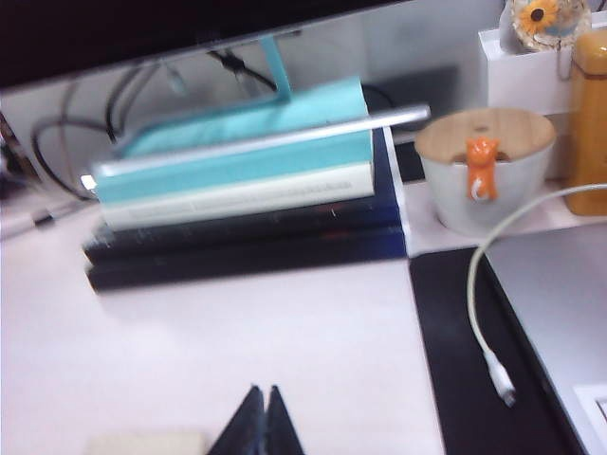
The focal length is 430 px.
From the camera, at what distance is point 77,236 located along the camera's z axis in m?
0.519

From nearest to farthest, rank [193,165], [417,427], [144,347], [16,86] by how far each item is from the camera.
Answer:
[417,427] → [144,347] → [193,165] → [16,86]

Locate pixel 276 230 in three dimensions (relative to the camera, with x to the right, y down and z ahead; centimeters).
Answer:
(-2.7, 0.4, 36.2)

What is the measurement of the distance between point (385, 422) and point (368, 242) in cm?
14.5

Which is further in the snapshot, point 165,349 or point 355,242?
point 355,242

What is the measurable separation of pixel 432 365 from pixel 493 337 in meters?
0.041

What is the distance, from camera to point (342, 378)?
265 millimetres

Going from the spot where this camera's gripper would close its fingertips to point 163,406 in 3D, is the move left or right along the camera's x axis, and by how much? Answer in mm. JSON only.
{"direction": "left", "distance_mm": 83}

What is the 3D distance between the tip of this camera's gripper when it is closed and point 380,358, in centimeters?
19.0

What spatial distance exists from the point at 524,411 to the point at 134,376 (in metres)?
0.246

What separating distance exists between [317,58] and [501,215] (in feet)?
1.060

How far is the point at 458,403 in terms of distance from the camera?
9.17 inches

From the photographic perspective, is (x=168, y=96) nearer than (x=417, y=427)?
No

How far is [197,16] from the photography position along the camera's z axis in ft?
1.217

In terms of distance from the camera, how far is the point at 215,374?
28.9 centimetres

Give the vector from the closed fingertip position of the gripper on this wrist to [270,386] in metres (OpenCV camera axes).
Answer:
(-0.015, 0.062, 0.173)

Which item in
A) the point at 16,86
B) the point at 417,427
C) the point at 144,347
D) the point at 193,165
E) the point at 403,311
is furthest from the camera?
the point at 16,86

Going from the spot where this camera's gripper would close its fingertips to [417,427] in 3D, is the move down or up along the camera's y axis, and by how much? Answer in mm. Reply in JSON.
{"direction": "down", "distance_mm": 69}

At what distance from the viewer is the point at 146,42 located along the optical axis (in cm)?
38.3

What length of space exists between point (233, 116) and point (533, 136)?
29.4cm

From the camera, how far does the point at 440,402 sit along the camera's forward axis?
0.776ft

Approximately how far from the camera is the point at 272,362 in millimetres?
287

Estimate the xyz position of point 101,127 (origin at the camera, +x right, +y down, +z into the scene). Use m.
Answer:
(-0.284, -0.135, 0.594)

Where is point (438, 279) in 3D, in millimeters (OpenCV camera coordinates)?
(95, 39, 318)

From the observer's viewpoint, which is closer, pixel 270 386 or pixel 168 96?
pixel 270 386

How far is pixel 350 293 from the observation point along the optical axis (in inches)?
13.00

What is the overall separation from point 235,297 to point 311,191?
108mm
